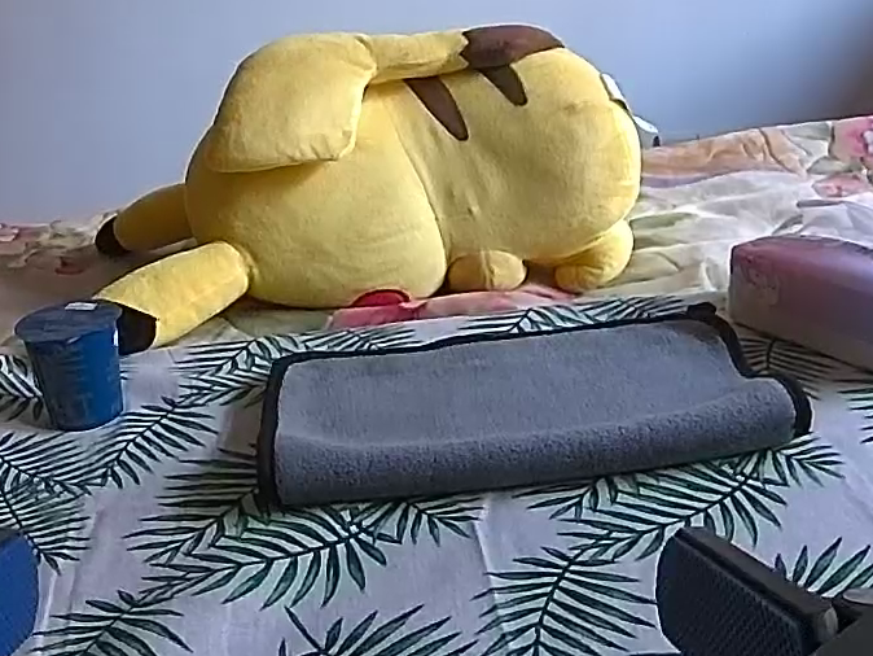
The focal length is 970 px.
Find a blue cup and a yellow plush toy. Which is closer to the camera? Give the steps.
Blue cup: at (74, 342), depth ≈ 55.8 cm
Yellow plush toy: at (355, 167), depth ≈ 74.8 cm
Depths: 55.8 < 74.8
Closer to the camera: blue cup
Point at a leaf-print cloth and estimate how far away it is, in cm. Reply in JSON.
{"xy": [218, 647], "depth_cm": 37.7}
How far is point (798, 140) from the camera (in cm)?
104.0
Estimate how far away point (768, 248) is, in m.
0.599
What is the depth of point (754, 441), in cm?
47.1
